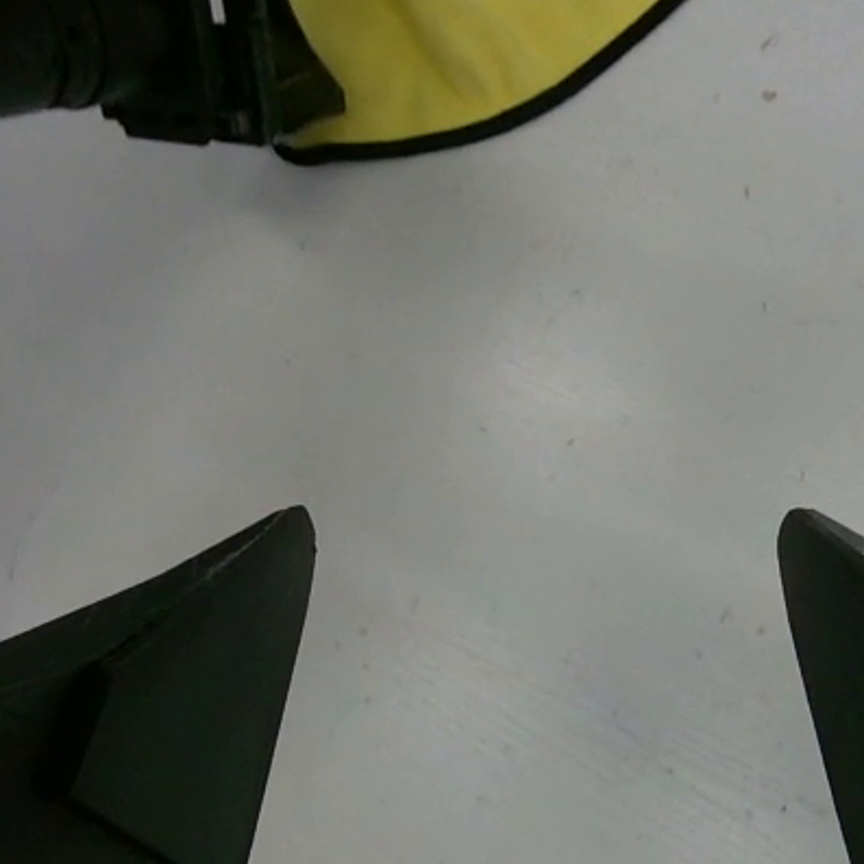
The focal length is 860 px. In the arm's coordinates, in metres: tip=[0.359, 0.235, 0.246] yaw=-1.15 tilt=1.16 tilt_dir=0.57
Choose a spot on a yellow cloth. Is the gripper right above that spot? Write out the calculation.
Yellow cloth: pixel (460, 9)
Spot straight below the gripper: (727, 600)
Offset right in the image ≈ -0.112 m
Offset up in the image ≈ 0.290 m
Image right, in the arm's axes = (cos(yaw), sin(yaw)) = (cos(-1.15), sin(-1.15)) = (0.408, -0.913)
Image up, in the arm's axes = (-sin(yaw), cos(yaw)) = (0.913, 0.408)
Move = offset right × image right + offset up × image up = -0.112 × (0.408, -0.913) + 0.290 × (0.913, 0.408) = (0.219, 0.221) m
Goal = tip + move = (0.359, 0.235) + (0.219, 0.221) = (0.578, 0.456) m
Length of the move = √(0.219² + 0.221²) = 0.311 m
Lined up (within 0.02 m)? 0.311 ≥ 0.02, so no
